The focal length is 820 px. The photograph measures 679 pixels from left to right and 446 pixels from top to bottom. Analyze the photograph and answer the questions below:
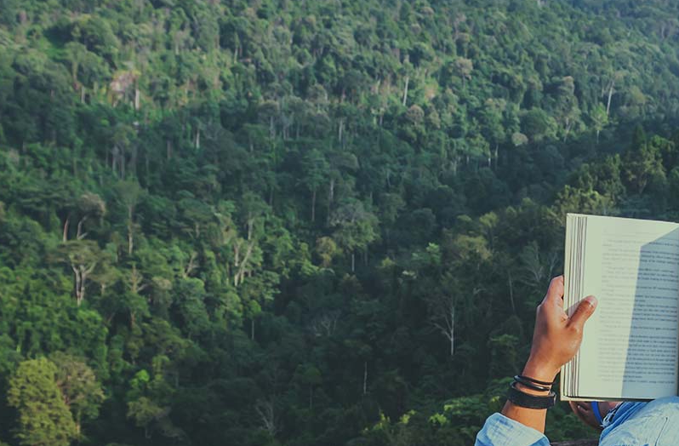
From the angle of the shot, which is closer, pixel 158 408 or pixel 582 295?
pixel 582 295

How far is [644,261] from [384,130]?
77367mm

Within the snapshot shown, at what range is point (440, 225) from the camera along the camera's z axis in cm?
6275

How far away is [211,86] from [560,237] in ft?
164

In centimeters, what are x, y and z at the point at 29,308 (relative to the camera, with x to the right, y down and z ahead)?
(-1678, 488, 4803)

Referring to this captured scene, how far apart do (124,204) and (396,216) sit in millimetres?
19697

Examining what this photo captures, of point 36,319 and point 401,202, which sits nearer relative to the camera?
point 36,319

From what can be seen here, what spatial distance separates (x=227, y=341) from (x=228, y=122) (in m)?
33.6

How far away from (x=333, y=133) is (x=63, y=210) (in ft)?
88.1

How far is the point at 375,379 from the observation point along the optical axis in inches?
1461

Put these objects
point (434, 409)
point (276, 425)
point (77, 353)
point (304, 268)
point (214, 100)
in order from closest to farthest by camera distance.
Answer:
point (434, 409) < point (276, 425) < point (77, 353) < point (304, 268) < point (214, 100)

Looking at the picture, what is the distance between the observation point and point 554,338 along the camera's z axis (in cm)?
205

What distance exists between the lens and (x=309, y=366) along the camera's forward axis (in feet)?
130

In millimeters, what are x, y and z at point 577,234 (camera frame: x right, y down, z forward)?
(633, 30, 2103)

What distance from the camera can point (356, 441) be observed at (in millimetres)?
25108

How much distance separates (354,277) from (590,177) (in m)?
15.8

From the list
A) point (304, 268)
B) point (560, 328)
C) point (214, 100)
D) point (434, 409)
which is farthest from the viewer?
point (214, 100)

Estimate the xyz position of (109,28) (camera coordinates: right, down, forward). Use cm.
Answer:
(-2025, -1734, 7978)

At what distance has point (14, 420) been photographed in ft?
129

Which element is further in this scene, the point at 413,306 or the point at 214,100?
the point at 214,100

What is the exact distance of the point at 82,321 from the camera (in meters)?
48.0

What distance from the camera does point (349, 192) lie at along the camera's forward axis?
6751 cm

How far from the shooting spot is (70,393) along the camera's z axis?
4061 centimetres
